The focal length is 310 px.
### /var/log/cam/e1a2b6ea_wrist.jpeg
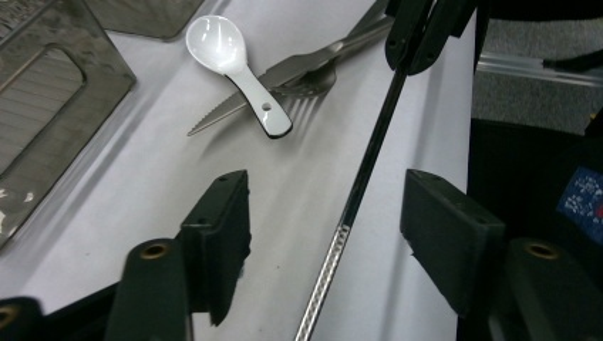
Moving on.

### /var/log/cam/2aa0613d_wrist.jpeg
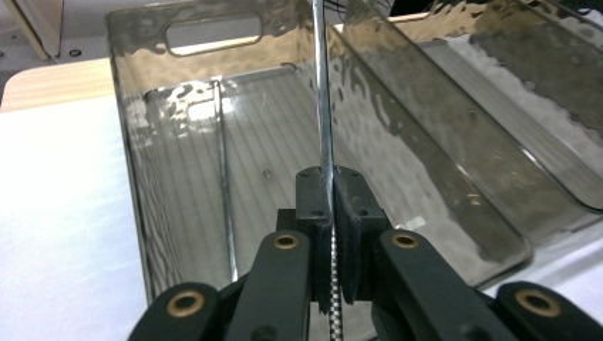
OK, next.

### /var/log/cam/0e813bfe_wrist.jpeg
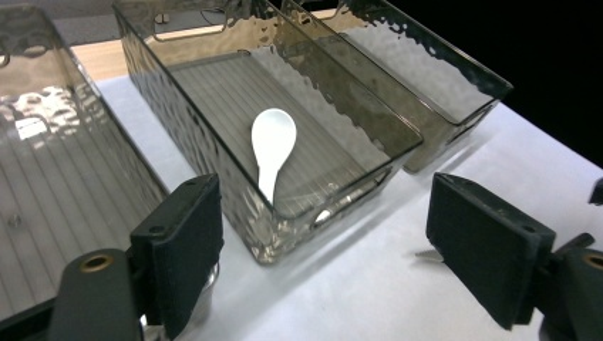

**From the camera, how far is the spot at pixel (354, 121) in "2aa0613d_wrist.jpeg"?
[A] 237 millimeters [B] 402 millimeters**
[A]

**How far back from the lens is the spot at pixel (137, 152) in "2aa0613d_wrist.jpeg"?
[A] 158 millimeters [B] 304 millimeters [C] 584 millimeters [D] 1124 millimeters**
[A]

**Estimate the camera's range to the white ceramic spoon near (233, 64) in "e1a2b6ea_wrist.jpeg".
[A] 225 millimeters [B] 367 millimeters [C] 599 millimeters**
[A]

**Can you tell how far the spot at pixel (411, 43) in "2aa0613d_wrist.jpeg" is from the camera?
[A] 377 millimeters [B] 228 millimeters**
[B]

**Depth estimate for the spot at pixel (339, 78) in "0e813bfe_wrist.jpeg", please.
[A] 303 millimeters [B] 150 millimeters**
[A]

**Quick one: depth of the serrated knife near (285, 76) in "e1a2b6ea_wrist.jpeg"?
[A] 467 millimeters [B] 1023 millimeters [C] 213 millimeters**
[C]

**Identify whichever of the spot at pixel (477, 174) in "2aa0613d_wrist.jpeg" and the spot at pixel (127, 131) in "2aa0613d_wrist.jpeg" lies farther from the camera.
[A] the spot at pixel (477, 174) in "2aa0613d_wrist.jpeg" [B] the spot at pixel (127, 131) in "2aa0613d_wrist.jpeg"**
[A]

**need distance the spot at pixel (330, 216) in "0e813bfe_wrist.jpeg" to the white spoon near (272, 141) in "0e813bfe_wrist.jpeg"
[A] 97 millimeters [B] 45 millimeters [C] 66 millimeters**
[A]

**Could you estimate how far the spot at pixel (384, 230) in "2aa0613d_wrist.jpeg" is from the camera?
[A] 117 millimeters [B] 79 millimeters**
[B]

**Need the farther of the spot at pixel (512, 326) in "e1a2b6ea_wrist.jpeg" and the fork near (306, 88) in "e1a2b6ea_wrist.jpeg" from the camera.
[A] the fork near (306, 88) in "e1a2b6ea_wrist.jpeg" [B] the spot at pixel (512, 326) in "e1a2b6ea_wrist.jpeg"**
[A]

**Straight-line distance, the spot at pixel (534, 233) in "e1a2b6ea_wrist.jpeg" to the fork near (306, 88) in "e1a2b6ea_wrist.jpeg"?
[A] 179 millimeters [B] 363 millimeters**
[A]

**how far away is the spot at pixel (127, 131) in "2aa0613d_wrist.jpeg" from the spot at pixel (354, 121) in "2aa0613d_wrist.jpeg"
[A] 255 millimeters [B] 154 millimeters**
[B]

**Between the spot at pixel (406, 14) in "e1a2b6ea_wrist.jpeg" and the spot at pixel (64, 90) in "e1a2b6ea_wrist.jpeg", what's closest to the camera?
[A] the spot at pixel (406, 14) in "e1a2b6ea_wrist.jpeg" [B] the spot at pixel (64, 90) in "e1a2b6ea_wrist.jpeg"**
[A]

